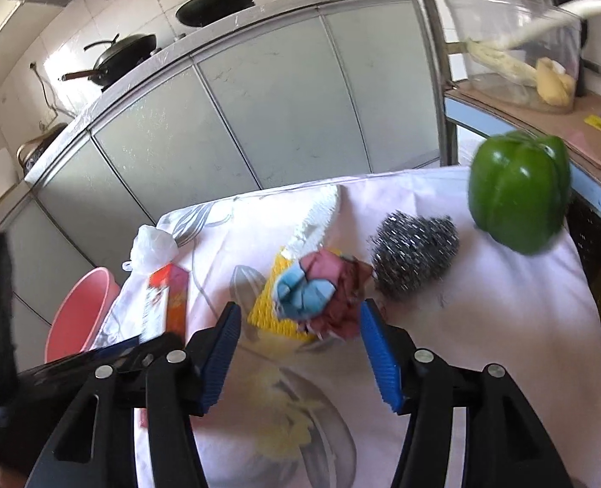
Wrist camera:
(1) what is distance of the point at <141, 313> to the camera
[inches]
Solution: 10.2
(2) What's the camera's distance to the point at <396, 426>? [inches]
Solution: 4.6
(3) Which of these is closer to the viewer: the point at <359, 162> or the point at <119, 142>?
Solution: point at <119, 142>
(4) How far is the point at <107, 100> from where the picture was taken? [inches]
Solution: 20.1
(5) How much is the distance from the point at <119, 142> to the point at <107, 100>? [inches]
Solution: 5.7
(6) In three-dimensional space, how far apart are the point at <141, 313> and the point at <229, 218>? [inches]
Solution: 6.3
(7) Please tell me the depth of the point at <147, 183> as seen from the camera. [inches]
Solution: 28.7
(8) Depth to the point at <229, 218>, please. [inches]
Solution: 12.2
